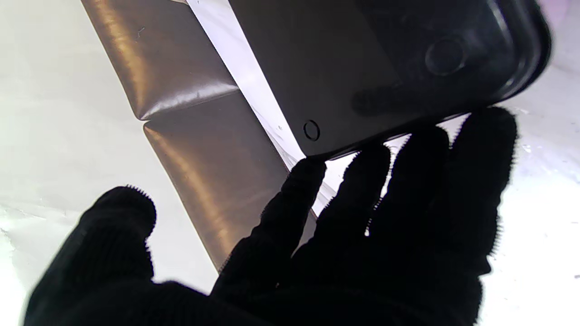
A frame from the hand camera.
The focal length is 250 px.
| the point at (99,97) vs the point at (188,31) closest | The point at (99,97). |
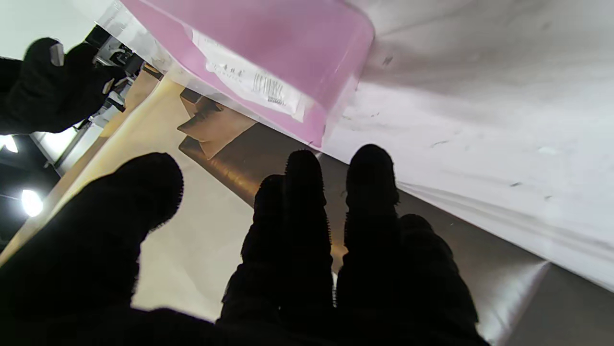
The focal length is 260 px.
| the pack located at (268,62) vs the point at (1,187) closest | The pack located at (268,62). |
